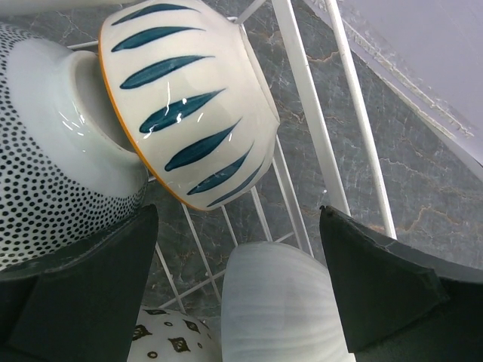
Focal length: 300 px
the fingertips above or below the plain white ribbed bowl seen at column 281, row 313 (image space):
above
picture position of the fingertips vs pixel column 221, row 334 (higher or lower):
higher
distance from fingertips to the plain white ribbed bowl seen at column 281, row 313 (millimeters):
52
